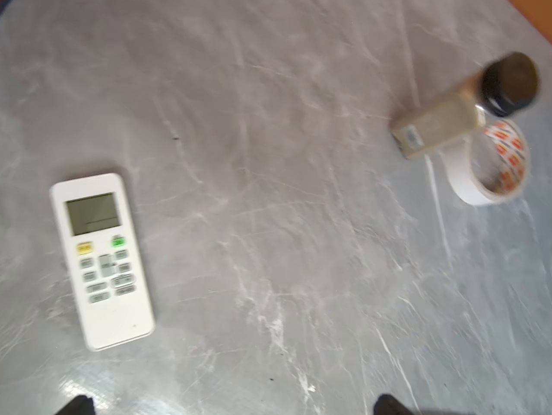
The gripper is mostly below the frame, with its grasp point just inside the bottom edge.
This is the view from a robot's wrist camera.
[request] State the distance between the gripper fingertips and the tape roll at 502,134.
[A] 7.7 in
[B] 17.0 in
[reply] [B]
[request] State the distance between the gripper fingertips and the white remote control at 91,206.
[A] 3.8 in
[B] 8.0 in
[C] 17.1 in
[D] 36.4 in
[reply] [B]
